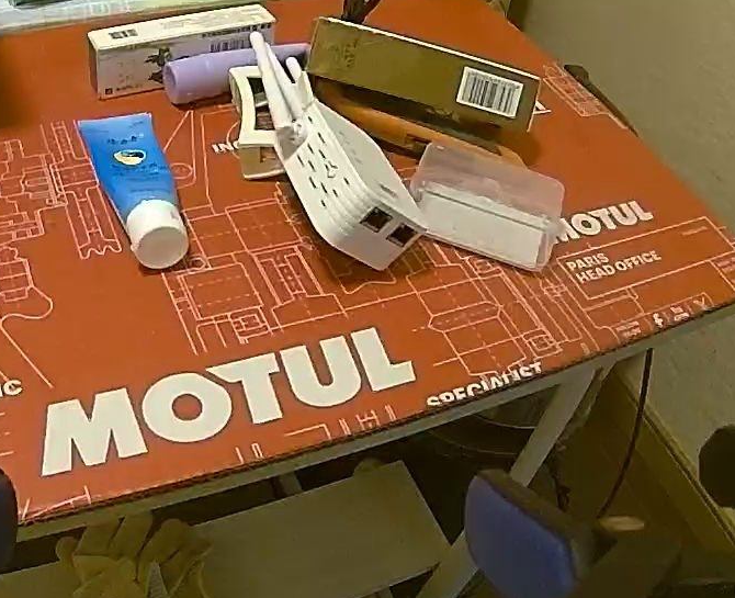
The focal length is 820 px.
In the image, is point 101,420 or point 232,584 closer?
point 101,420

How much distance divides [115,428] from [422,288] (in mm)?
177

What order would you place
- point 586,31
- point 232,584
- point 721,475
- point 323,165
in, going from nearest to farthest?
point 721,475, point 323,165, point 232,584, point 586,31

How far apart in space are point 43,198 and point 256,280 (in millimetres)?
133

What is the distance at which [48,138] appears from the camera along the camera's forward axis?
0.466 m

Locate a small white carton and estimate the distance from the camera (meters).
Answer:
(180, 45), 0.509 meters

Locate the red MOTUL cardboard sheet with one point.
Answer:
[157, 354]

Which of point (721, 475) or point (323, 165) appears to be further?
point (323, 165)

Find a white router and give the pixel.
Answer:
(343, 168)

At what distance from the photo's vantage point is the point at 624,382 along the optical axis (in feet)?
4.400

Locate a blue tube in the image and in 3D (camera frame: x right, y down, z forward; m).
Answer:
(135, 177), at (-0.126, -0.067, 0.430)

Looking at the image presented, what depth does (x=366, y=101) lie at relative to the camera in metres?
0.499

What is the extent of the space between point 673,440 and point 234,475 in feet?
3.596

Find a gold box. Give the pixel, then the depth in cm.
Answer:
(425, 72), 48.5 cm

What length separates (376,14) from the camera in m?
0.642

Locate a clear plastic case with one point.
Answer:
[484,204]

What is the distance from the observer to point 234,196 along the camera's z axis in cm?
45.8

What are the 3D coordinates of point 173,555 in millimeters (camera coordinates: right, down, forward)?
(-167, 229, 687)

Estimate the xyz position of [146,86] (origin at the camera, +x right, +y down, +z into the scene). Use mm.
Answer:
(-144, -142, 515)

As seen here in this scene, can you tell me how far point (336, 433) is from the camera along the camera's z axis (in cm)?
36.0

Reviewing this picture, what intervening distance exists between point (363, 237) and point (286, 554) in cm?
43.1

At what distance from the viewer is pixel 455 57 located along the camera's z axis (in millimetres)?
483

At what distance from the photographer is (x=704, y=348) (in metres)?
1.173
